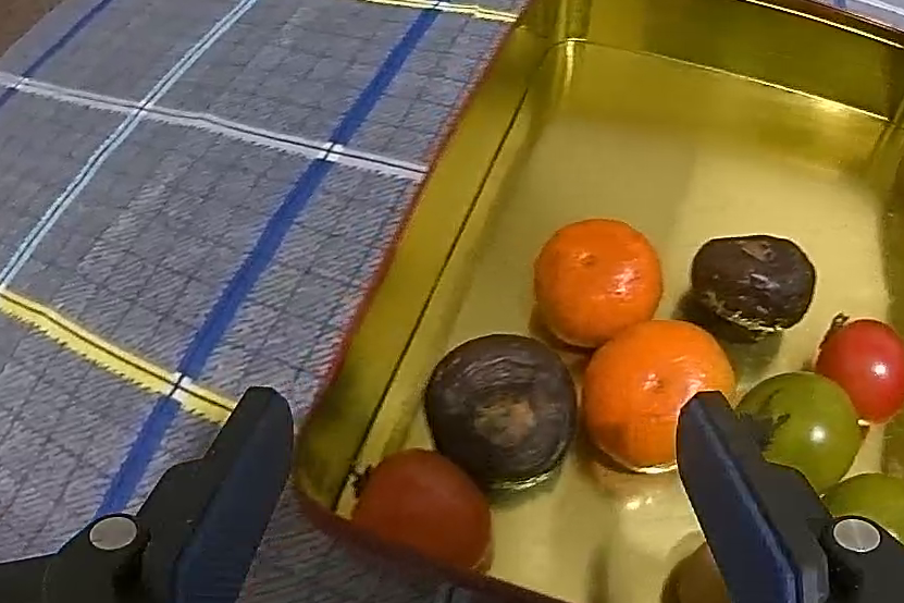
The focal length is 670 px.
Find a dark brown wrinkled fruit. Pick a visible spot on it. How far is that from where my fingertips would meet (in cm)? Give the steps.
Where the fingertips would meet: pixel (478, 394), depth ≈ 13.1 cm
Dark brown wrinkled fruit: pixel (499, 400), depth ≈ 16.1 cm
Ahead = object depth − fingertip depth = 16.1 − 13.1 = 3.0 cm
Right of the fingertips ≈ 0.5 cm
Down from the fingertips ≈ 1.0 cm
Total distance = √(ahead² + right² + down²) = √(3.0² + 0.5² + 1.0²) = 3.2 cm
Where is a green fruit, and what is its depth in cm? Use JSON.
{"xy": [807, 419], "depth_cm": 14.6}
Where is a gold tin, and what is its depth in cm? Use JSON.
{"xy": [686, 106], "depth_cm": 26.8}
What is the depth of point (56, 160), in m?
0.260
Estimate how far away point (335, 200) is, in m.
0.240
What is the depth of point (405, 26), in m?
0.310
